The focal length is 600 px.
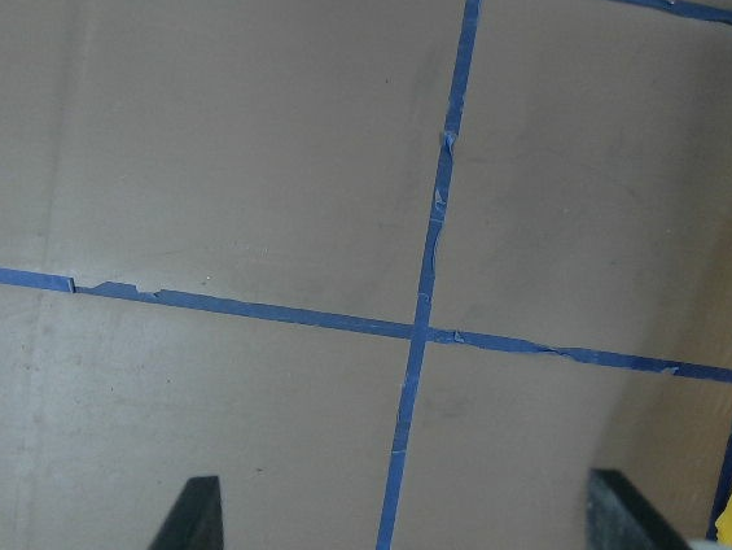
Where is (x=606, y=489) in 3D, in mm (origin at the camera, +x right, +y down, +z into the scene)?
(54, 48, 135)

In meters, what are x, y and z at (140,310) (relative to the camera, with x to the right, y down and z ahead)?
(-0.148, 0.023, 0.391)

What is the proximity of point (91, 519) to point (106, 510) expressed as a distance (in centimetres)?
1.2

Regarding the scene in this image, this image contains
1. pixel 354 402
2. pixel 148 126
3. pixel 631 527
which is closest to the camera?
pixel 631 527

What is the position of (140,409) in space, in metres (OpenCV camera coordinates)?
(-0.150, 0.089, 0.398)

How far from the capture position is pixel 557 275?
40.5cm

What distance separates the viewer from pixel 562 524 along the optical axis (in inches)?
16.79

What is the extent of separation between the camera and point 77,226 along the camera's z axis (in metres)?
0.38

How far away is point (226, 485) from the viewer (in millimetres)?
408

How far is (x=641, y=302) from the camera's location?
411 mm

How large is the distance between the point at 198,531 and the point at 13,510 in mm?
358

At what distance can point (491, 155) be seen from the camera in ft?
1.29

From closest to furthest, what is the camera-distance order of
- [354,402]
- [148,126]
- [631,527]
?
1. [631,527]
2. [148,126]
3. [354,402]

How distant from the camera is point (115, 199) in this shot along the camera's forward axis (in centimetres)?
38.2

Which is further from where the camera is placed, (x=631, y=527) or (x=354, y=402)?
(x=354, y=402)

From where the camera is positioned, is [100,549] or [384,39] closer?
[384,39]

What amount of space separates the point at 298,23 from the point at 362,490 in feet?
1.02

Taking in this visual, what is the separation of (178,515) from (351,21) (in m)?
0.33

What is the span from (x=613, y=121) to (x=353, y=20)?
0.18 metres

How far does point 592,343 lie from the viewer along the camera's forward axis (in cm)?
41.2

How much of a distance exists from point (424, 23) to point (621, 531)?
1.090 ft

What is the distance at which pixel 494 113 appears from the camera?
39.0 cm

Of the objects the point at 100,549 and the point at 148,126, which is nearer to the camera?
the point at 148,126
